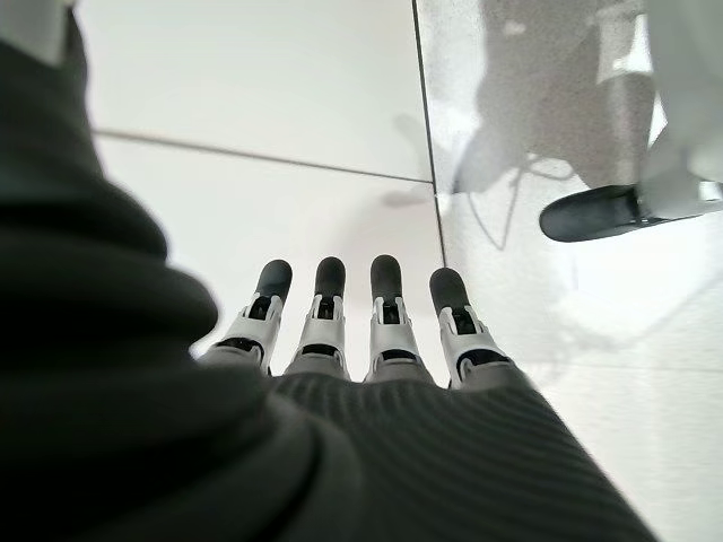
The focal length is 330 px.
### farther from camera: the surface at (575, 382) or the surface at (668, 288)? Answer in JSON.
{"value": "surface at (575, 382)"}

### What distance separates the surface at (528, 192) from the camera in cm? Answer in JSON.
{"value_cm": 49.4}

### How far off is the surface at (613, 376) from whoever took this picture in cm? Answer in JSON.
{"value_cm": 47.6}

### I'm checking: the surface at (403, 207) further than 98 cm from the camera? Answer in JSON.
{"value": false}

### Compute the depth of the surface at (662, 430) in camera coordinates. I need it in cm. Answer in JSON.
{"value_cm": 45.4}

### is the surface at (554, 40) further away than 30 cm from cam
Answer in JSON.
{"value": true}

